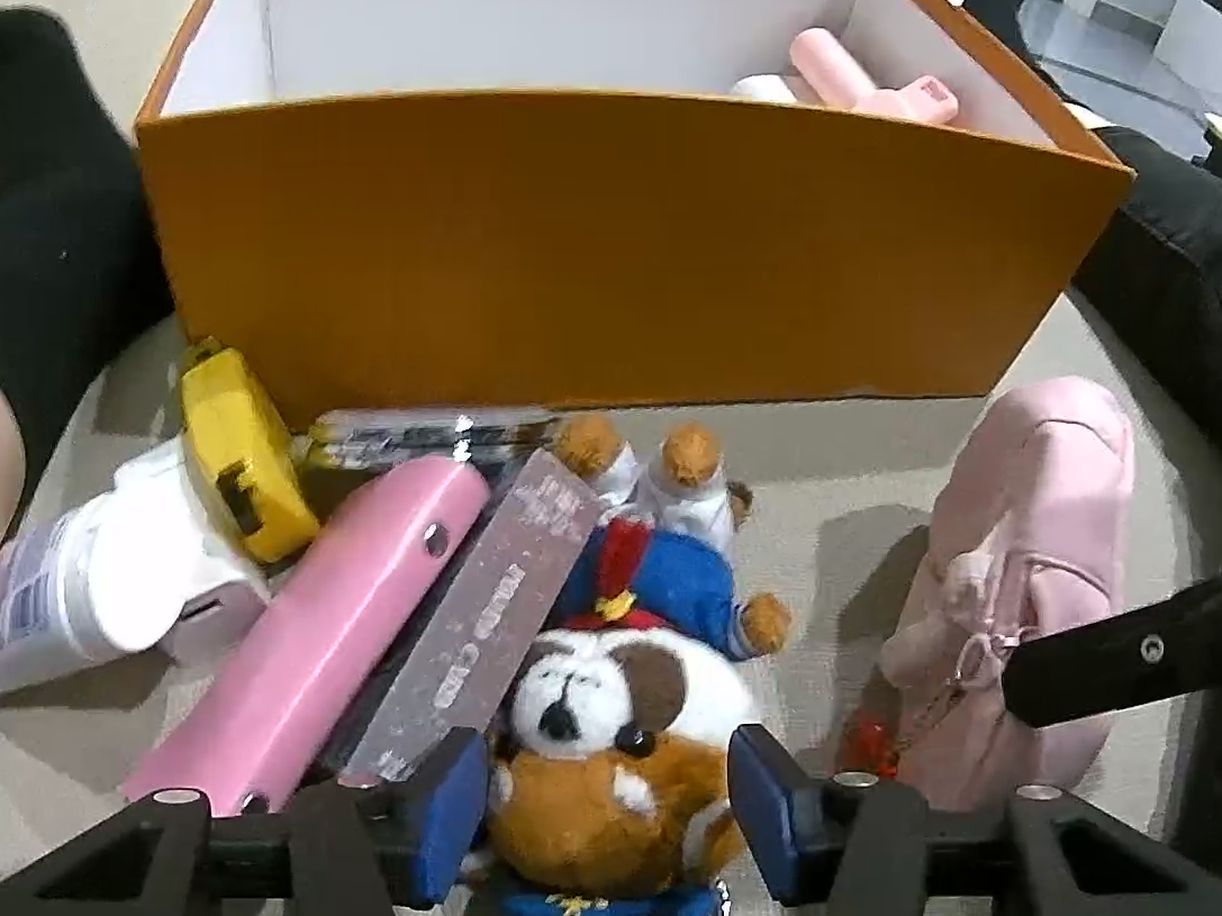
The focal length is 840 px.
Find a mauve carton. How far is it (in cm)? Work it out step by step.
Location: (486, 606)
Edge pixels: (433, 610), (519, 664)
Apparent size = √((519 - 433)² + (664 - 610)²) = 102 px
True size ≈ 2.0 cm
Distance from the camera = focal length · true size / apparent size = 840 · 2.0 / 102 = 16.5 cm
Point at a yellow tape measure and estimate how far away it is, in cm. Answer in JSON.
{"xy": [238, 460], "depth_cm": 18.7}
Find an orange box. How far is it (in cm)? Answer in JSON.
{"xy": [609, 246], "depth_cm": 20.3}
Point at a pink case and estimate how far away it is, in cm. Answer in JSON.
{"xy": [317, 651], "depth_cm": 14.6}
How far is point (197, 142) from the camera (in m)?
0.150
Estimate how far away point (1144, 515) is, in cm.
29.4
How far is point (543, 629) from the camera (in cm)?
17.6
